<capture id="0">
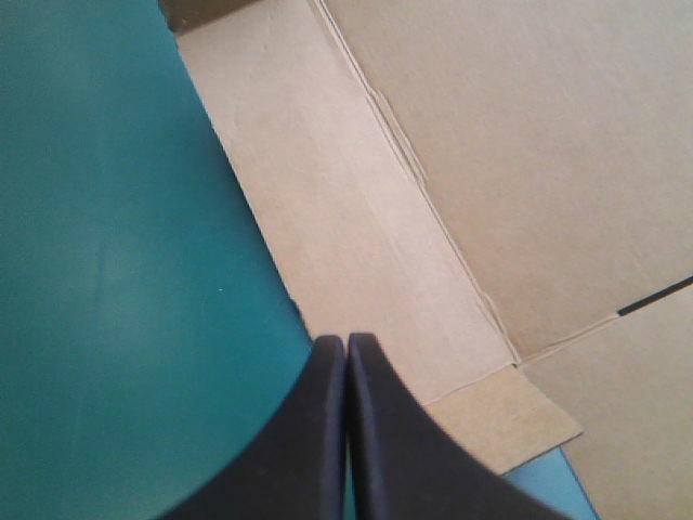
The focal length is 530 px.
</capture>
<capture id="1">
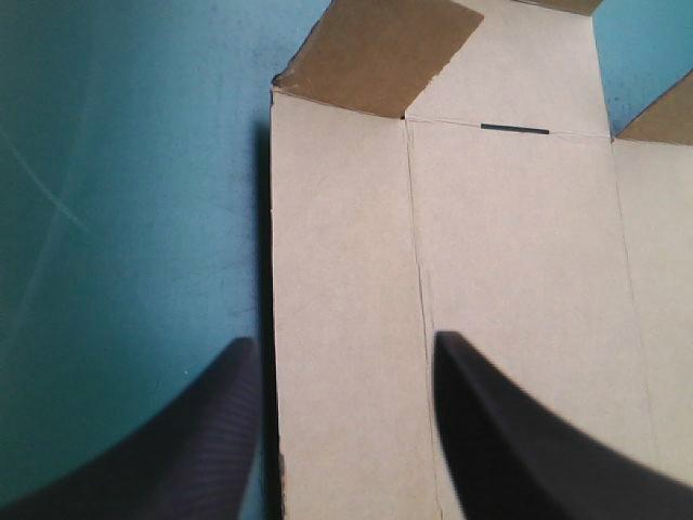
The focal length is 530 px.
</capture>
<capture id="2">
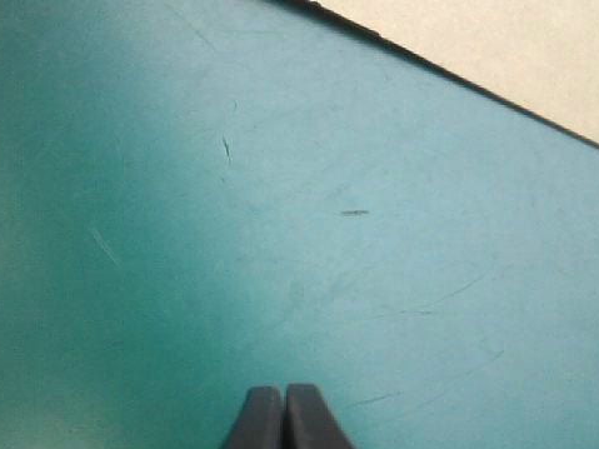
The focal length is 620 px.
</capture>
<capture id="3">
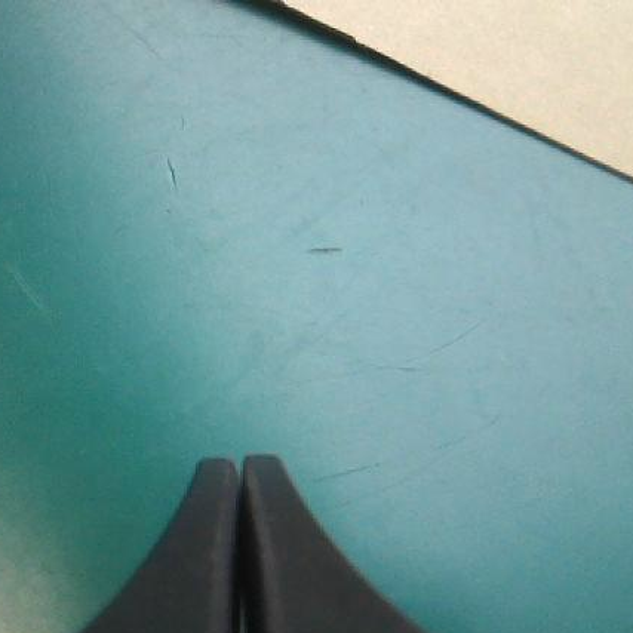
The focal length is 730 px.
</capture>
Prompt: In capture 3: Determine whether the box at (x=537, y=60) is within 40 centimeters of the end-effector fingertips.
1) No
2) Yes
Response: 2

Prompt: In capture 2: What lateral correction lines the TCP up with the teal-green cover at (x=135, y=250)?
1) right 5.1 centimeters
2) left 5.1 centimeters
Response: 2

